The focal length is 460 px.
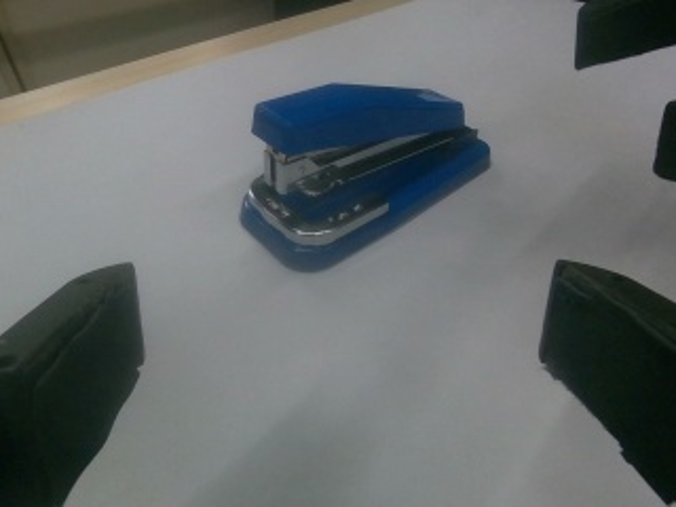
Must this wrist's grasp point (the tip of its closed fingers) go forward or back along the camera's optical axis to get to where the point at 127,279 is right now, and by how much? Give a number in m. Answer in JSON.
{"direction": "back", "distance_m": 0.034}

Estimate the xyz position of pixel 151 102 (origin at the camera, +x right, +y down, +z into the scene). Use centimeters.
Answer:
(-12.6, -10.2, 29.8)

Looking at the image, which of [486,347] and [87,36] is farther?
[87,36]

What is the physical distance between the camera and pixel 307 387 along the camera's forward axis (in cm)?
15.2

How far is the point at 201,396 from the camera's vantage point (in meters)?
0.147

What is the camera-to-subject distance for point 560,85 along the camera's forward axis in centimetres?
33.5

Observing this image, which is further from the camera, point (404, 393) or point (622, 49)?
point (622, 49)

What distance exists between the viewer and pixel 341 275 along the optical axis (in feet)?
0.625

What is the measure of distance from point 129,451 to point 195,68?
29.3 centimetres

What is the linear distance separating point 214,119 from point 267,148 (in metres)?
0.120

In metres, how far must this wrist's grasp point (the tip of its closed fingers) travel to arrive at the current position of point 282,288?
0.073

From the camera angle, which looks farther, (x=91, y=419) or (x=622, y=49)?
(x=622, y=49)

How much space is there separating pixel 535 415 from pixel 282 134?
127 mm

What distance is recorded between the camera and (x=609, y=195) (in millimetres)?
240

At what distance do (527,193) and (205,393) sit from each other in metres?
0.182

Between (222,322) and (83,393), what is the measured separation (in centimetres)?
10.4

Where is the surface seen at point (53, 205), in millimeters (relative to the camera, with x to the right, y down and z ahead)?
(-142, -24, 215)

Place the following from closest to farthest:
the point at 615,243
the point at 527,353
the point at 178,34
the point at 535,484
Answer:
the point at 535,484 → the point at 527,353 → the point at 615,243 → the point at 178,34

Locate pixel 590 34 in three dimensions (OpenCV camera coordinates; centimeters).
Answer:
(9.2, -8.1, 17.7)

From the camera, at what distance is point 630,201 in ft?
0.776

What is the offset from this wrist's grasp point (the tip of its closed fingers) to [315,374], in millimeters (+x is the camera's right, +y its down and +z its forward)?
(-7, 34, 42)

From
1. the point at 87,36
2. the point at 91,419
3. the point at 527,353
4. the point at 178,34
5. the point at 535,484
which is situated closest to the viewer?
the point at 91,419

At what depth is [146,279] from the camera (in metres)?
0.183

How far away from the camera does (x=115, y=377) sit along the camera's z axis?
7.5 cm

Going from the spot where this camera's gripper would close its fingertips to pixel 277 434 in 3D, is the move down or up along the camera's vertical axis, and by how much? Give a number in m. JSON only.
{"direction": "down", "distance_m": 0.048}

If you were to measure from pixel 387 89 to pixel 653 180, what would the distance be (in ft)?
0.496

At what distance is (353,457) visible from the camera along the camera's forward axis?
13.7 centimetres
